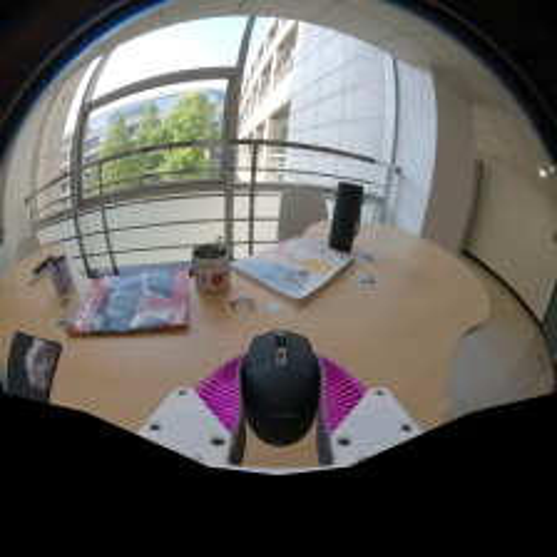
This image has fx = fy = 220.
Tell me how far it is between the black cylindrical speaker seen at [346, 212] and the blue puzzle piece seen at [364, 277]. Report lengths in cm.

20.6 cm

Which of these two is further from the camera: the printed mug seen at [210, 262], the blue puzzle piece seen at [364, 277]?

the blue puzzle piece

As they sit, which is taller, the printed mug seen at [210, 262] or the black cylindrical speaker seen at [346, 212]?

the black cylindrical speaker

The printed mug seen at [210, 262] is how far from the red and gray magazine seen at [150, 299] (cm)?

15.0 cm

